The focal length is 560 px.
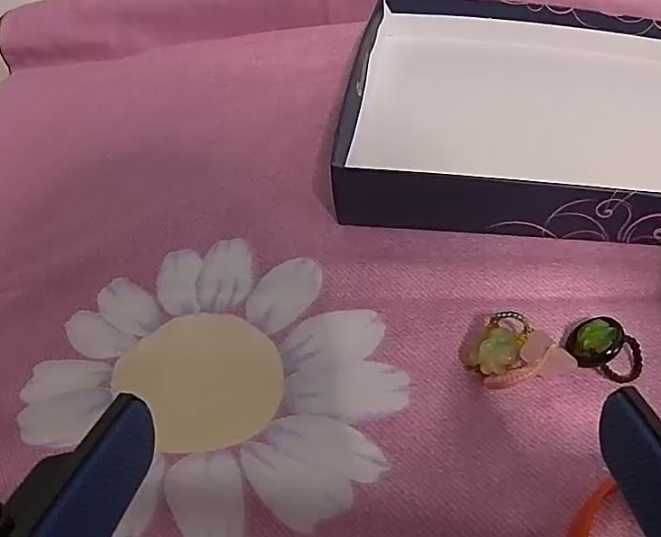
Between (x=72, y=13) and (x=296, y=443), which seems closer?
(x=296, y=443)

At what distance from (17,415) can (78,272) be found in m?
0.074

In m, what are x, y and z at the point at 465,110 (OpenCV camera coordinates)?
(0.073, -0.086, 0.287)

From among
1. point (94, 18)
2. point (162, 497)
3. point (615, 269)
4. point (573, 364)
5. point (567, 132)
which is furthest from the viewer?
point (94, 18)

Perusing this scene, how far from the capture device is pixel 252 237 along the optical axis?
0.782 ft

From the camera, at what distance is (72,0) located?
426 millimetres

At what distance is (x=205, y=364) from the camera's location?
19.4cm

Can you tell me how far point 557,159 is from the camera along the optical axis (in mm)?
255

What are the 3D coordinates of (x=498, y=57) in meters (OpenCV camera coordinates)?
(0.106, -0.135, 0.324)

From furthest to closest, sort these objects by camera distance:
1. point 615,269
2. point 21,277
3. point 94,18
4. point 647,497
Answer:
point 94,18, point 21,277, point 615,269, point 647,497

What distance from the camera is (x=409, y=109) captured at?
290 mm

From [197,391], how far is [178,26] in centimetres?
34.5

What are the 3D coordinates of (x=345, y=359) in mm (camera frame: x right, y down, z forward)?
(5, 32, 192)

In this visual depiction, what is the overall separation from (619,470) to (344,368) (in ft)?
0.350

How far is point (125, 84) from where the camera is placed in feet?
1.163

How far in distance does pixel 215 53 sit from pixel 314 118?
0.118m

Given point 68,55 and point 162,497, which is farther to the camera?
point 68,55

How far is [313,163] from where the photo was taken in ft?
0.891

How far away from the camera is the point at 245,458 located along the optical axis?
0.167m

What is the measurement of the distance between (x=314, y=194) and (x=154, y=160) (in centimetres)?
9.6

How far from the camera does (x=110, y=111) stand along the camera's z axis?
0.332 metres

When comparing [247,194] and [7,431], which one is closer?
[7,431]

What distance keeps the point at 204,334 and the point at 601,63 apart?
297 millimetres
